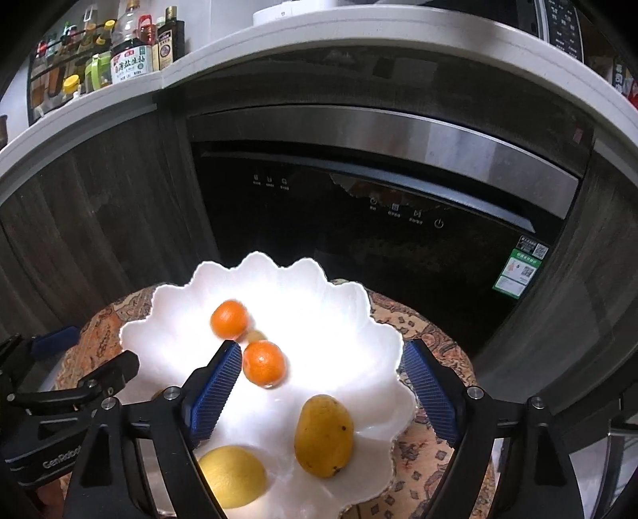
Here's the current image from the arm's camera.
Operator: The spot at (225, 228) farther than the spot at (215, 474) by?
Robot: Around 0.367 meters
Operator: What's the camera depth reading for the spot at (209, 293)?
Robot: Around 0.265 meters
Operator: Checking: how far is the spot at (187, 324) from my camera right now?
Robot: Around 0.249 meters
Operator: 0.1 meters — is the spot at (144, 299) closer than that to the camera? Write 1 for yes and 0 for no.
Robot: 0
